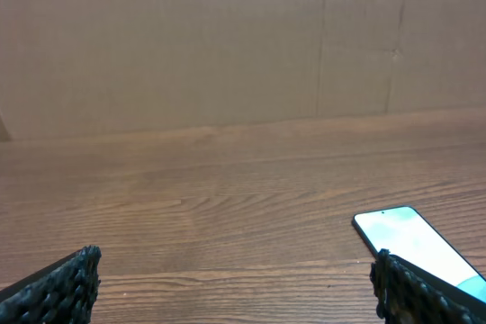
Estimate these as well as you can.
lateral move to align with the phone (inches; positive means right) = 6.7
